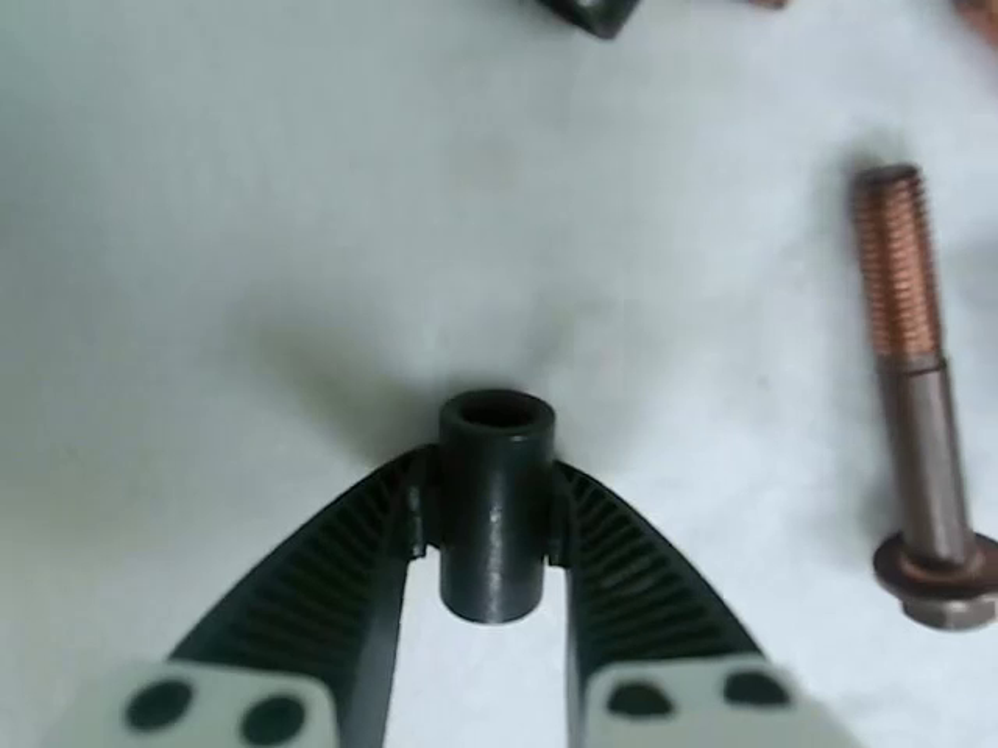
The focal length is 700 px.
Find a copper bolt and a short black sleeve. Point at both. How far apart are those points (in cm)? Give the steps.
Copper bolt: pixel (922, 404), depth ≈ 11.4 cm
Short black sleeve: pixel (498, 452), depth ≈ 11.2 cm
Difference across the image ≈ 6.9 cm
Depth difference = 11.4 − 11.2 = 0.2 cm
Total distance = √(difference across the image² + depth difference²) = √(6.9² + 0.2²) = 6.9 cm
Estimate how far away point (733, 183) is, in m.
0.112
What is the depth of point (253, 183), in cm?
11.3
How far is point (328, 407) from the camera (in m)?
0.128
